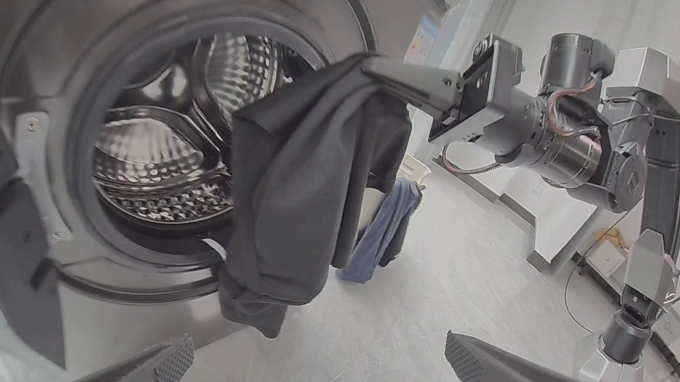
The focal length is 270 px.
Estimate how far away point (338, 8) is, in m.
0.241
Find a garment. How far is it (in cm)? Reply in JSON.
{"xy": [298, 181], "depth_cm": 18.5}
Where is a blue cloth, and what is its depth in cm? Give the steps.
Position in the image: (381, 227)
Edge pixels: (350, 281), (412, 182)
Size in the image = √((412 - 350)² + (281 - 182)²) = 117 px
Real size ≈ 35.2 cm
Depth = focal length × real size / size in the image = 270 × 35.2 / 117 = 81.2 cm
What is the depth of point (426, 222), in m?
1.404
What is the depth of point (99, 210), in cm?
21.4
